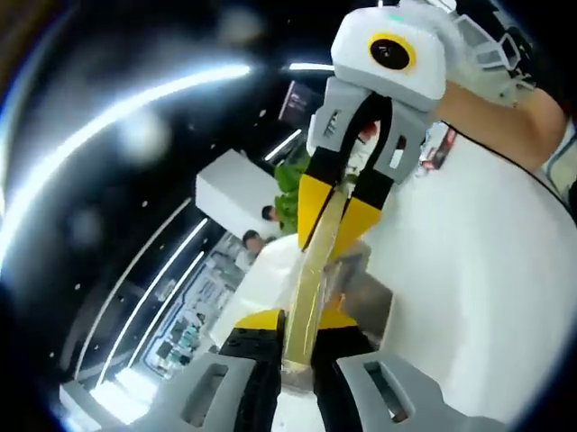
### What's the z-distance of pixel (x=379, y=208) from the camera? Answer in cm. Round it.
roughly 11 centimeters

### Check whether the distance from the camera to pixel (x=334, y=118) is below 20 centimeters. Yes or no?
yes

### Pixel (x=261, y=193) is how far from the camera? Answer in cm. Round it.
roughly 328 centimeters

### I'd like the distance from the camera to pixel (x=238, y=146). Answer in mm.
roughly 3689 millimeters

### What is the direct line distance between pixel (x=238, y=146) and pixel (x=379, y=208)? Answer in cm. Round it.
roughly 406 centimeters

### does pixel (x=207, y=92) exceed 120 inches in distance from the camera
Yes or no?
no

